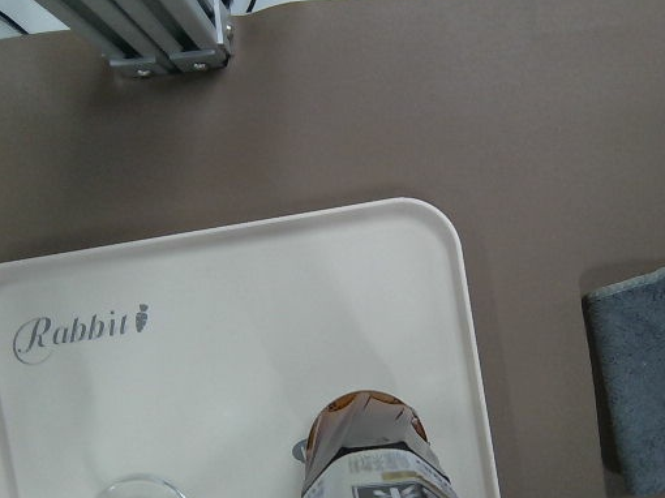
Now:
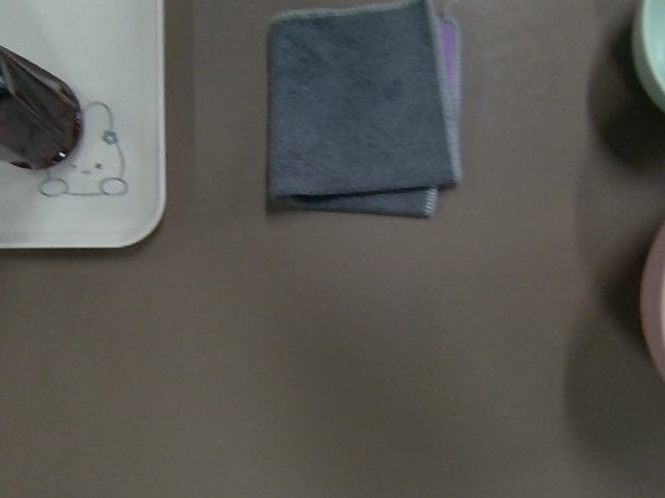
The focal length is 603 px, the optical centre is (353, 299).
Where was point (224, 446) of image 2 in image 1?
out of view
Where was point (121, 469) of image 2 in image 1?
out of view
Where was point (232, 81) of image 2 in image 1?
[548, 359]
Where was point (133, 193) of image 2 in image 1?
hidden
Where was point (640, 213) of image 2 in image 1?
out of view
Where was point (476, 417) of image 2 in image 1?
out of view
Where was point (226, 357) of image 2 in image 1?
out of view
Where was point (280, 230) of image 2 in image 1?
out of view
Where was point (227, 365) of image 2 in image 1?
out of view
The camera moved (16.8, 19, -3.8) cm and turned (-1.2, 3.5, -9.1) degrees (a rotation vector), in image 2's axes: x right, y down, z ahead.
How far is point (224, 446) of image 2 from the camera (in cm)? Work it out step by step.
Match in image 1: out of view, so can't triangulate
Depth: about 41.6 cm
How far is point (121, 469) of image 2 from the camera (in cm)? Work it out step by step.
Match in image 1: out of view, so can't triangulate
Depth: about 41.8 cm
